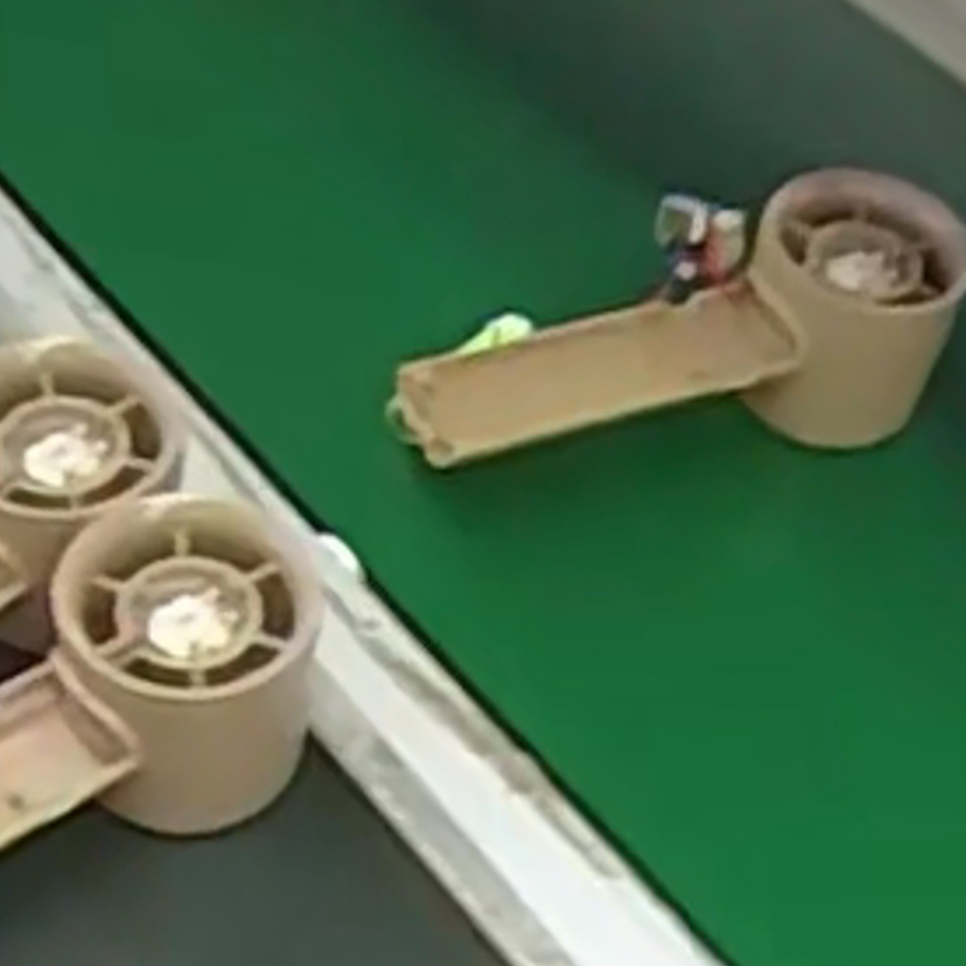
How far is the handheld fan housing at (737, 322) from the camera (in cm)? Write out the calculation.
Endpoints: (403, 365), (949, 339)
Actual size ≈ 14.7 cm
Size in pixels = √((949 − 403)² + (365 − 339)²) = 547 px
Focal length ≈ 2080 px
Depth = focal length × actual size ÷ size in pixels = 2080 × 14.7 ÷ 547 = 55.9 cm
